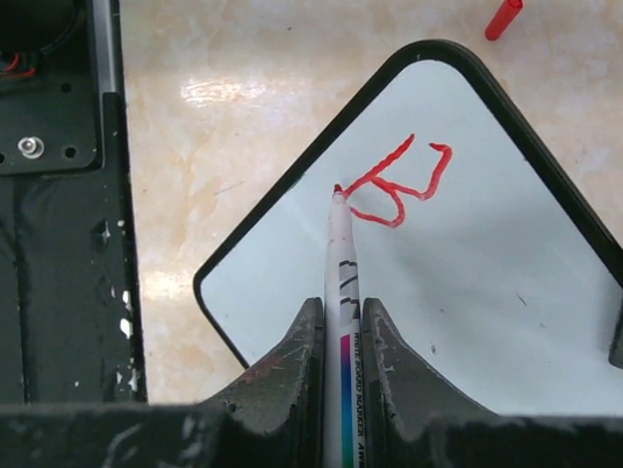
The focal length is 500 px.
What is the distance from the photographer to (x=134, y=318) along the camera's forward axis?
12.54 inches

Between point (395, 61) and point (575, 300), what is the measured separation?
0.095 m

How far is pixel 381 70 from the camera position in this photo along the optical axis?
0.531 feet

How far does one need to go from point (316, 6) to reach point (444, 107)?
0.219m

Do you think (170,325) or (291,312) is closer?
(291,312)

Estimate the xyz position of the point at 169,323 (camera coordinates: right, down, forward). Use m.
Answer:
(-0.086, 0.055, 0.318)

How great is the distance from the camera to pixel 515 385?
0.178m

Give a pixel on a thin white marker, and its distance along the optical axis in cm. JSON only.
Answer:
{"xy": [341, 249], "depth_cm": 15.4}

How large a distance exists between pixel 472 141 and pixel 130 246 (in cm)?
23.8

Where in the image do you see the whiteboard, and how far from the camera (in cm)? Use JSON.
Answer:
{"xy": [496, 295], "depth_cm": 16.8}

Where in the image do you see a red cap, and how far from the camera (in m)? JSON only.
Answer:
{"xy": [502, 16], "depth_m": 0.312}

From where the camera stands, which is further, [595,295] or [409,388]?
[595,295]

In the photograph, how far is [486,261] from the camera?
6.51 inches

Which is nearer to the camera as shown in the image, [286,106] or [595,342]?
[595,342]

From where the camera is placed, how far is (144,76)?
0.333 metres

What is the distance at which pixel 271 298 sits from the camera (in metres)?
0.250

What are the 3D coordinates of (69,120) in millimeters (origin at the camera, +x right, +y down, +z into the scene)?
(-145, -68, 319)

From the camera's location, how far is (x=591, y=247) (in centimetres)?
14.1

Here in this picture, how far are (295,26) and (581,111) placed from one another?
20.4 cm

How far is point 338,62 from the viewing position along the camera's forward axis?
0.334m
